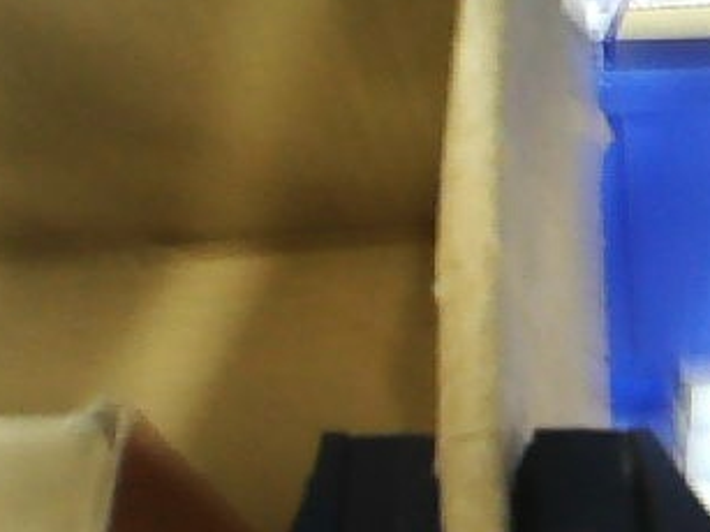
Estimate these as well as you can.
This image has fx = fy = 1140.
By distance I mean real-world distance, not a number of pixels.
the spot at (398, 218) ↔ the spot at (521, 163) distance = 9.2 inches
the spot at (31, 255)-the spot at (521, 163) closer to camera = The spot at (521, 163)
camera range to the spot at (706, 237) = 24.1 inches
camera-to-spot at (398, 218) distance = 14.4 inches
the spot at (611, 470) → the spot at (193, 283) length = 11.4 inches
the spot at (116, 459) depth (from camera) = 8.4 inches
